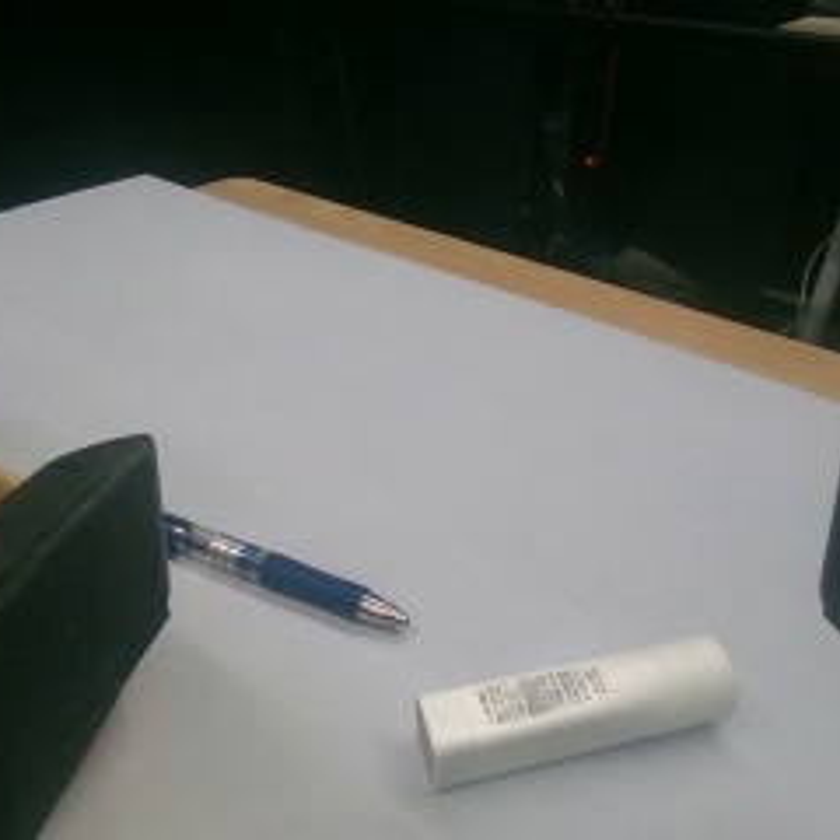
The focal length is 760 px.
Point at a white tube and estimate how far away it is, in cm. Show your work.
Location: (579, 712)
Edges: (420, 745), (735, 676)
Apparent span = √((735 - 420)² + (745 - 676)²) = 322 px
True span ≈ 9.1 cm
Depth = focal length · true span / apparent span = 760 · 9.1 / 322 = 21.5 cm
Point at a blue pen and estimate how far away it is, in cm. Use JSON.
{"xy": [281, 579], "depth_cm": 25.9}
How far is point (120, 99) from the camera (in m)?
1.22
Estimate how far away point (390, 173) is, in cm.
155.4
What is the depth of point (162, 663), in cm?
23.9
